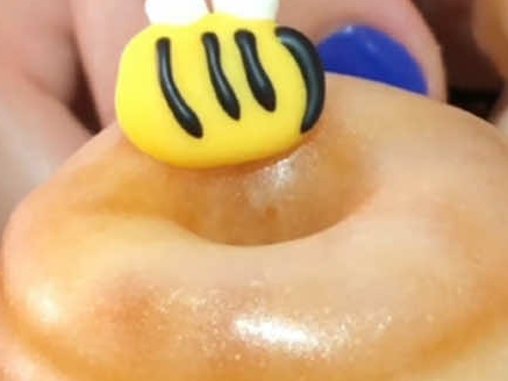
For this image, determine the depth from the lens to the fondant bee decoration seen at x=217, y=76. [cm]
23.6cm
